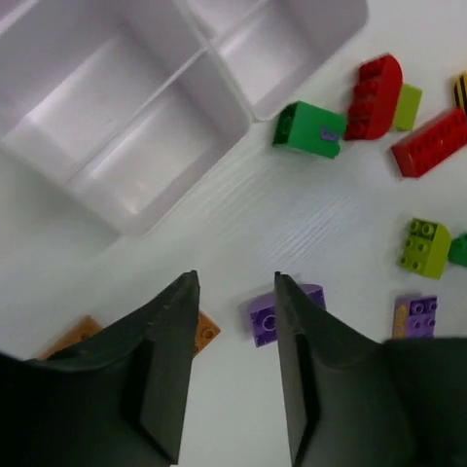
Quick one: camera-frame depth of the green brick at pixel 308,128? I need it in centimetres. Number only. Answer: 26.5
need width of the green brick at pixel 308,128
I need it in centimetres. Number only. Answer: 3.2
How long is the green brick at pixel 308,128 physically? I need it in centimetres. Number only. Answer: 4.6
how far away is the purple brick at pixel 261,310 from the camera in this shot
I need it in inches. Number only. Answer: 11.6
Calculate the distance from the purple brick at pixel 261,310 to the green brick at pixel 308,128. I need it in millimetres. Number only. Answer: 139
